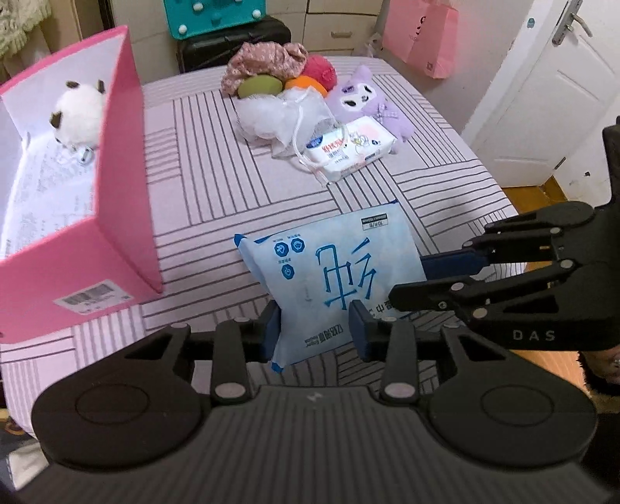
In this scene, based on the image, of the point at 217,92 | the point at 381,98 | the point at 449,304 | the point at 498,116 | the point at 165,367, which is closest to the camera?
the point at 165,367

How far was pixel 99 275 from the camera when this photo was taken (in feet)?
0.417

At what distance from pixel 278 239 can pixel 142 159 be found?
0.603 feet

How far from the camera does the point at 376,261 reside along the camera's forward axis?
0.170 m

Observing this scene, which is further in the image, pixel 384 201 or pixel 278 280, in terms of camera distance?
pixel 384 201

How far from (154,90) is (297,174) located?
0.804 feet

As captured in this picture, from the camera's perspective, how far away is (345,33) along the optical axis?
99.6cm

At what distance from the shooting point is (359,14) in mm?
920

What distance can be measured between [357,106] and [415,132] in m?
0.091

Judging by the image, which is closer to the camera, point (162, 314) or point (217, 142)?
point (162, 314)

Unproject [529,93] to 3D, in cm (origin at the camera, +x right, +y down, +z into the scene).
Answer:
(72.6, -48.9, 67.0)

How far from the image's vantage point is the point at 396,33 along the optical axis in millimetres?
816

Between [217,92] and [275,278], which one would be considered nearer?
[275,278]

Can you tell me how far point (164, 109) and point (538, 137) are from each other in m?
1.343

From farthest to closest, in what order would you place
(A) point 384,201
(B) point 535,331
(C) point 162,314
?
(A) point 384,201, (C) point 162,314, (B) point 535,331

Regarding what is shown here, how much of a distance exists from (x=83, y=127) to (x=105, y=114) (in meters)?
0.143

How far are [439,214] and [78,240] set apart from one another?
0.927 ft

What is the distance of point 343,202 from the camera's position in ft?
0.827

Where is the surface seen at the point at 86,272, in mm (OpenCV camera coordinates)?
(-121, 18, 119)

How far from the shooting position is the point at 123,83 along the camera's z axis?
18.0cm

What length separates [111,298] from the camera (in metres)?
0.153

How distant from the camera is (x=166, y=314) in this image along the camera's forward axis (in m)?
0.184

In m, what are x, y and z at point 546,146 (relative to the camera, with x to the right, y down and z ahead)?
(1.110, -0.439, 0.985)
